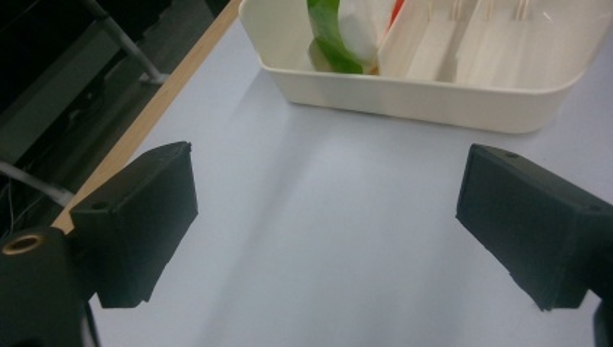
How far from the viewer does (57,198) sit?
4.732 feet

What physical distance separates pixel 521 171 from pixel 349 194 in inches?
6.36

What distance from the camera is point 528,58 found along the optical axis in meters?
0.243

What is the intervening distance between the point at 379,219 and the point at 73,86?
5.747ft

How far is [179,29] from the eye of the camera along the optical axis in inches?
82.42

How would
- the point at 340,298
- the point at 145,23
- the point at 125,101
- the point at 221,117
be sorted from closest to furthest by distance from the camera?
the point at 340,298
the point at 221,117
the point at 125,101
the point at 145,23

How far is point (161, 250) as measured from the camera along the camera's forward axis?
7.9 cm

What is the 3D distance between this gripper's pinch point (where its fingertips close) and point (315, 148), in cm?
16.3

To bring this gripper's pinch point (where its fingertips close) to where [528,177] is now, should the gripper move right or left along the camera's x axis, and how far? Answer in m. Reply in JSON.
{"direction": "right", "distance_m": 0.048}

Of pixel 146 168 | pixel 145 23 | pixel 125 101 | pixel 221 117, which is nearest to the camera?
pixel 146 168

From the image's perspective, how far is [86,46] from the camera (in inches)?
58.08

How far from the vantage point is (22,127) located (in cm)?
131.8

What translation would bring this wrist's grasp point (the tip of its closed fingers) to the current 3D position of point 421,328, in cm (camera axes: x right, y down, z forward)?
(5.9, 9.1, 6.7)

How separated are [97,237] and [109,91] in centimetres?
230.3

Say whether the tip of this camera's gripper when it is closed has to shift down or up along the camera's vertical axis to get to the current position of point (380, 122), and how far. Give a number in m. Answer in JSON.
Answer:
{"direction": "up", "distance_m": 0.039}

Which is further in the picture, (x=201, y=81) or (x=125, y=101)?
(x=125, y=101)

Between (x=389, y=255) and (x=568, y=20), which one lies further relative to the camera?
(x=568, y=20)

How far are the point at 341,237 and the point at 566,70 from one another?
0.212 m

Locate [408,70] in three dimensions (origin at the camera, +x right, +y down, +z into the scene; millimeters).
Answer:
(90, -91, 276)

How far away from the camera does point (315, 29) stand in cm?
21.6

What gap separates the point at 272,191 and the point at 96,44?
1723mm

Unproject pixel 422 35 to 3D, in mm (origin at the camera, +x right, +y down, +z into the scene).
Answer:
(108, -129, 291)

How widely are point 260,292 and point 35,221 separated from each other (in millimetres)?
1779

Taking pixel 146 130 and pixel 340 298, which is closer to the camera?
pixel 340 298

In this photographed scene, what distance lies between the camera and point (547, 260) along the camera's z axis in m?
0.068

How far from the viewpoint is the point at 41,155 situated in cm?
173.6

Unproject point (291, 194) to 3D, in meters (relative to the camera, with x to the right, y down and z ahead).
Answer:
(-0.012, 0.017, 0.252)
